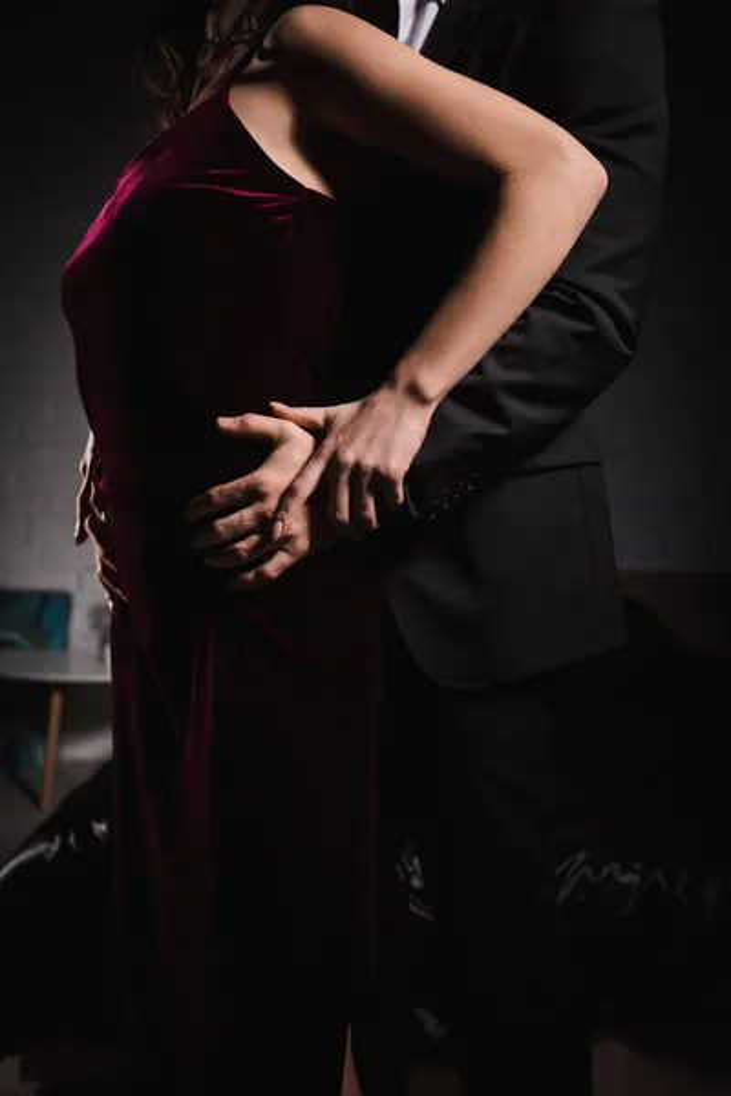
How far does the camera sit from the red velvet dress at (211,649), in feet?

around 5.5 feet

